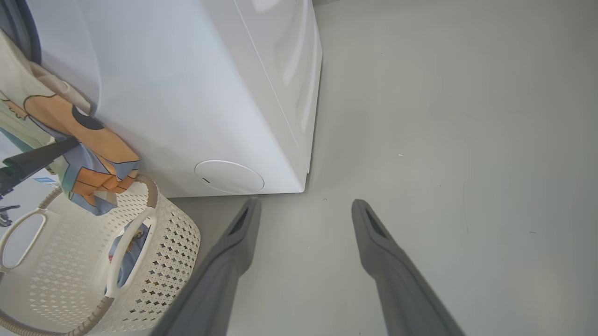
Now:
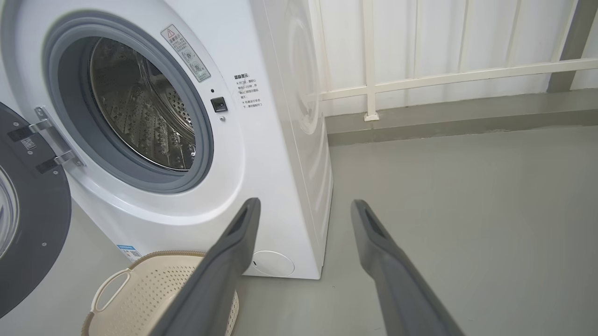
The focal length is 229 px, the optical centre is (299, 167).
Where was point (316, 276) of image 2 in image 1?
[299, 189]
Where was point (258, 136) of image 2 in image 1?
out of view
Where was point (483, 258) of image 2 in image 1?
[555, 138]
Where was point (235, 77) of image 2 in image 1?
out of view
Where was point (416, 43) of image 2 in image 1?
out of view
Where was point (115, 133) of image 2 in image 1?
out of view
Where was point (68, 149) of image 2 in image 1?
out of view
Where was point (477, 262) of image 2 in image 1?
[546, 144]
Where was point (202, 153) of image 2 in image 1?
out of view
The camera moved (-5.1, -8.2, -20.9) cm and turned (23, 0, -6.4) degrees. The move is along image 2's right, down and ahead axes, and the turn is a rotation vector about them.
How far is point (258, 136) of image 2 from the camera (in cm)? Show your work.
In image 1: out of view, so can't triangulate
Depth ≈ 34.7 cm
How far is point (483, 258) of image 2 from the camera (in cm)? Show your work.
In image 1: (555, 138)
Lens distortion: too large to triangulate
Depth ≈ 50.6 cm
